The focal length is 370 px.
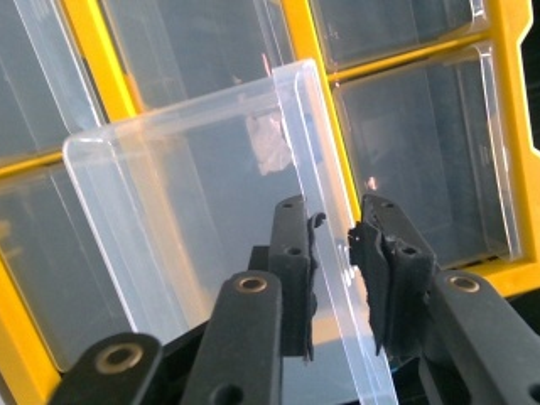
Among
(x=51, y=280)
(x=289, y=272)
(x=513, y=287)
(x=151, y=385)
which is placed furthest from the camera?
(x=51, y=280)

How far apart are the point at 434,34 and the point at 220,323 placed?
177 millimetres

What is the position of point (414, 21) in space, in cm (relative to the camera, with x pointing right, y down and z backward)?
(7.1, -8.9, -17.4)

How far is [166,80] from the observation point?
0.183 metres

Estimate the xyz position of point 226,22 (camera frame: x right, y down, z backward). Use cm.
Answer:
(-2.0, -8.5, -17.5)

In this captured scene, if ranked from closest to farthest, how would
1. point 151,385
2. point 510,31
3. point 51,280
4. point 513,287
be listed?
point 151,385 < point 510,31 < point 513,287 < point 51,280

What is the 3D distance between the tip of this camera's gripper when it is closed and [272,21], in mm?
107

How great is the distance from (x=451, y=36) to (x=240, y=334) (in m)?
0.180

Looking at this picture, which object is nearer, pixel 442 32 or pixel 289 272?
pixel 289 272

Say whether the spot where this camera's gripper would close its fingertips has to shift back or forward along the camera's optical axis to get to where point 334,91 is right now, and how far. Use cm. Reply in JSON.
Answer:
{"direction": "forward", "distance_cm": 7.0}

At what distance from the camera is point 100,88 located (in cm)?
18.0

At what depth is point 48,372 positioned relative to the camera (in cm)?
21.5

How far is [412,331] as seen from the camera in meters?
0.081

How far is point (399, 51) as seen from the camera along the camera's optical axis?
0.177 meters

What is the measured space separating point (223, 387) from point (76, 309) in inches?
7.57

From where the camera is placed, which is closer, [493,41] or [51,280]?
[493,41]

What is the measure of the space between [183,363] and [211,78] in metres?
0.146

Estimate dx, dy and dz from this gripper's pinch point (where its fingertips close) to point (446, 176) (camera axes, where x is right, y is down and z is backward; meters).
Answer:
(0.075, -0.020, -0.077)

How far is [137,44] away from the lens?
0.591 feet

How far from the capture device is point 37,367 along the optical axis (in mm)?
212

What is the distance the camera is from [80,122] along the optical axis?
17.8 centimetres

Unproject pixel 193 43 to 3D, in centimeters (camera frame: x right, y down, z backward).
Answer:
(-3.6, -7.6, -17.8)

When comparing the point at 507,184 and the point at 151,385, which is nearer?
the point at 151,385

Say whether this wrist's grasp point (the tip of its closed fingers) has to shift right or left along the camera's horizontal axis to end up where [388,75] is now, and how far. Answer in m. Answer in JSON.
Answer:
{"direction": "right", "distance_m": 0.041}

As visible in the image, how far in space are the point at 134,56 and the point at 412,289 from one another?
16.7cm

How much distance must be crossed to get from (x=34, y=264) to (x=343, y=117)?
0.180 meters

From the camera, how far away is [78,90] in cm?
17.7
